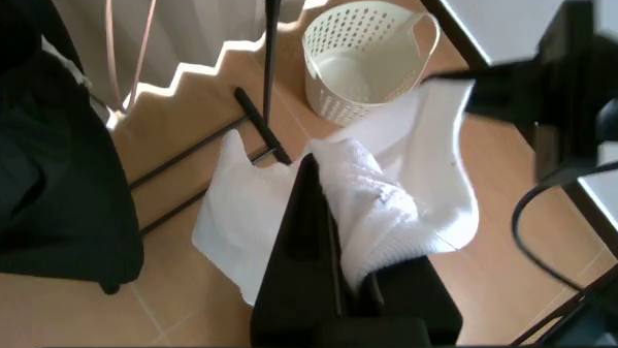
How far is the spot at (122, 313) from me, looking through this camera (meters)?
1.15

Check which of the spot at (181, 38) and the spot at (342, 89) is farther from the camera.
spot at (342, 89)

What's the depth to the spot at (516, 174) (meters)?
1.51

